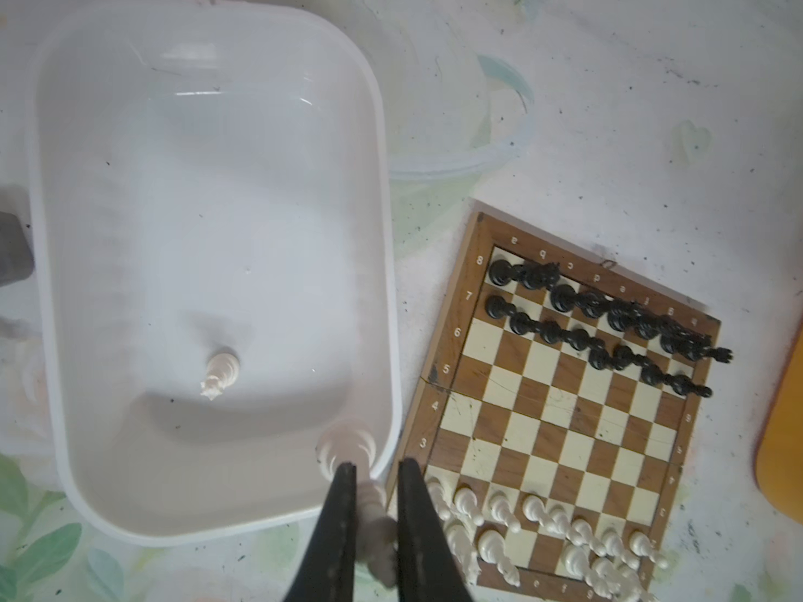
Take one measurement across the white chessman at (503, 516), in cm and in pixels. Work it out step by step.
Physical span ≈ 3.1 cm
Endpoints: (493, 495), (511, 532)
Span in the image = √((511 - 493)² + (532 - 495)²) = 41 px
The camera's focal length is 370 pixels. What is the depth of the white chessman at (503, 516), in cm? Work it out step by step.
Distance from the camera = focal length · physical span / span in the image = 370 · 3.1 / 41 = 28.0 cm
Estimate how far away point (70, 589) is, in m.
0.23
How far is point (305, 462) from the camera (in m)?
0.23
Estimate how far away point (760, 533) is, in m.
0.35
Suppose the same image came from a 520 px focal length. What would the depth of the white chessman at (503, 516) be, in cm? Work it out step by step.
Distance from the camera = focal length · physical span / span in the image = 520 · 3.1 / 41 = 39.3 cm
